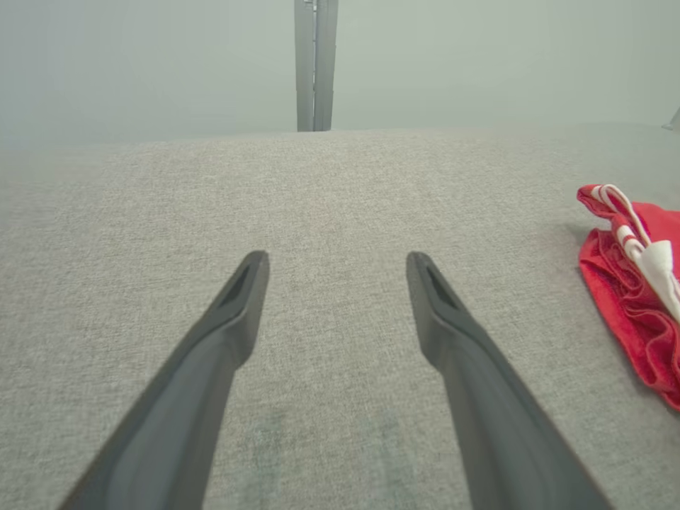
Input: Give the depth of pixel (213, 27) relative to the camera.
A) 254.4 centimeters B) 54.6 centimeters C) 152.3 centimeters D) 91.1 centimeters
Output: B
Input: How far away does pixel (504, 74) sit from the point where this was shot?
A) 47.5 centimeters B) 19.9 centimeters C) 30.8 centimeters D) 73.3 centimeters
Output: D
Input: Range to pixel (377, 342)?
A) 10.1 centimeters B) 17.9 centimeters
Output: B
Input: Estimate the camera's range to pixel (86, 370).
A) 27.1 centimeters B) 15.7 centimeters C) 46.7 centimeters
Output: B
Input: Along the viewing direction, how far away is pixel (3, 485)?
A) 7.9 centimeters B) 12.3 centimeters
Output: B
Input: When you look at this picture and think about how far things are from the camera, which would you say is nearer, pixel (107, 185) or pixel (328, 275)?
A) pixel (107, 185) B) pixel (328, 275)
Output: B
